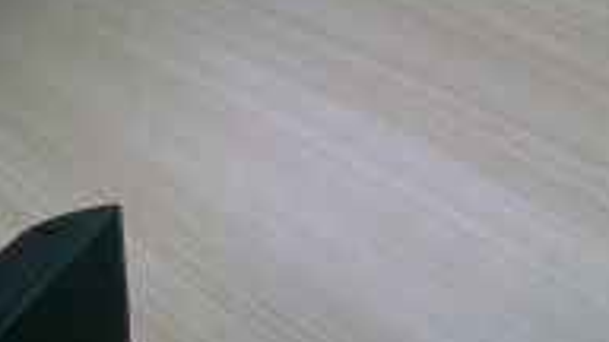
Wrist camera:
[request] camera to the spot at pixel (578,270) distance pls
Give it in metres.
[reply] 0.148 m.
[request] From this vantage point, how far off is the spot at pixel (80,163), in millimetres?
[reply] 176 mm.
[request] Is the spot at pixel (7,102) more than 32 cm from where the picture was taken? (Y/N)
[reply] N.
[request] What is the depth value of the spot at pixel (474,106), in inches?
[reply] 7.1 in.
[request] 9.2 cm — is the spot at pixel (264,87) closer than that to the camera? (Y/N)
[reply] N.
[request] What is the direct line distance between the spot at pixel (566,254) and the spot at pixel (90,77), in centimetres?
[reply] 13.3 cm.
